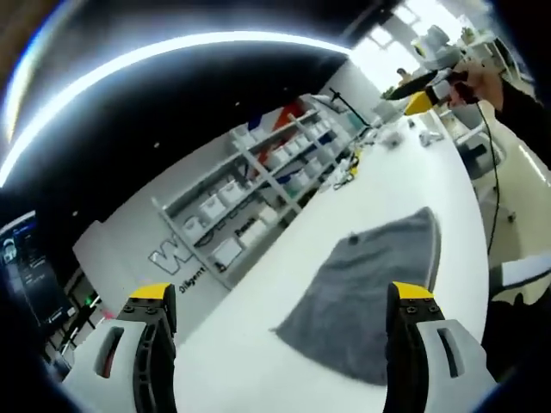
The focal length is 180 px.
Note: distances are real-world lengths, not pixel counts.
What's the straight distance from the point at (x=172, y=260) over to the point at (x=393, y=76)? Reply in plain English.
It's about 6.64m.
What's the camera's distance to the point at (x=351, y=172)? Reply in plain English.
Roughly 1.01m.
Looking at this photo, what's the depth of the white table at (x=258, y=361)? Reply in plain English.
The white table at (x=258, y=361) sits about 0.33m away.
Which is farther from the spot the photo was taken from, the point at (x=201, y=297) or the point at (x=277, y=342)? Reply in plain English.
Farther: the point at (x=201, y=297)
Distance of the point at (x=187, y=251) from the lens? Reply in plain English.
The depth is 2.46m.
